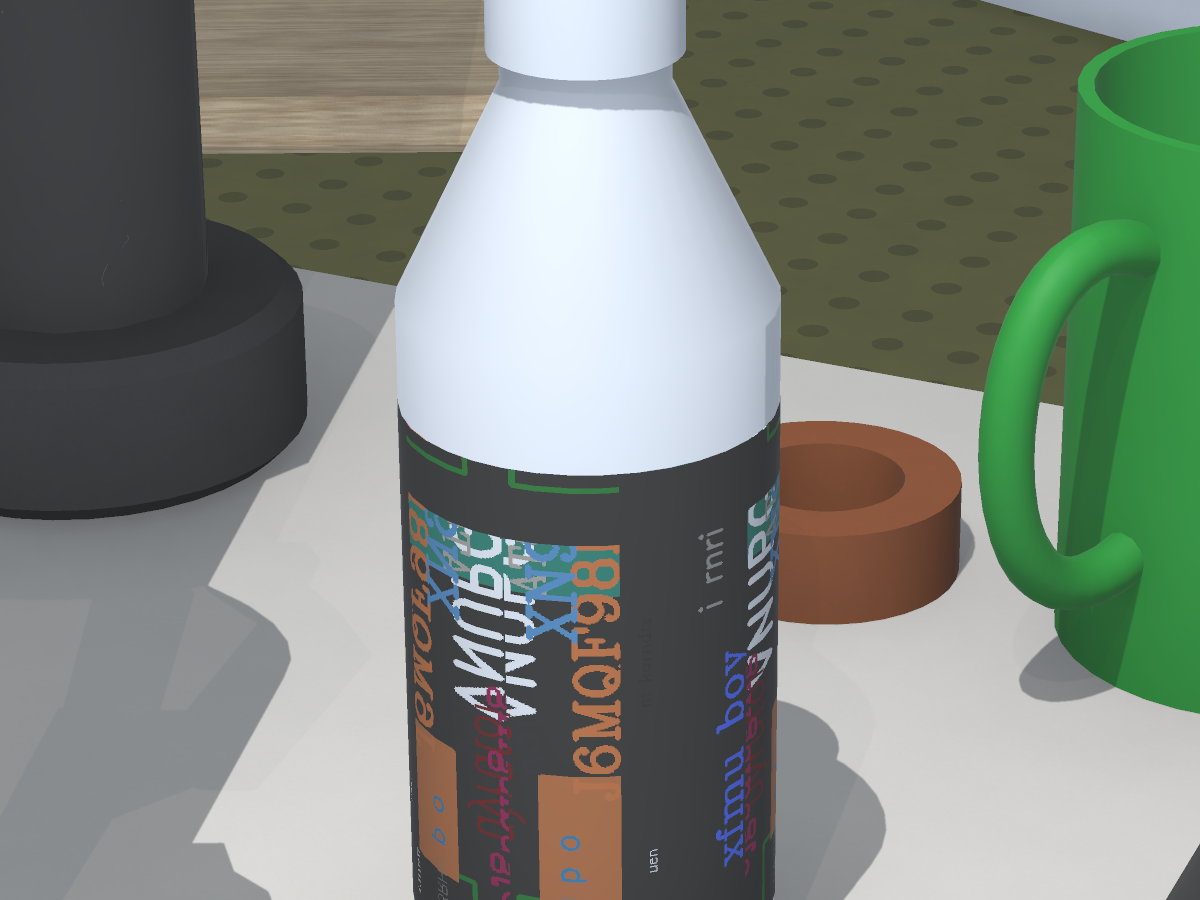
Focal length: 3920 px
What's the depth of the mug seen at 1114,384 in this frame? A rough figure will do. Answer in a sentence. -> That's 0.71m.
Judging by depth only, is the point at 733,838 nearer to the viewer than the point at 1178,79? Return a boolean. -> true
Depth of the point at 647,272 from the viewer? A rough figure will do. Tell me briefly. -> About 0.57m.
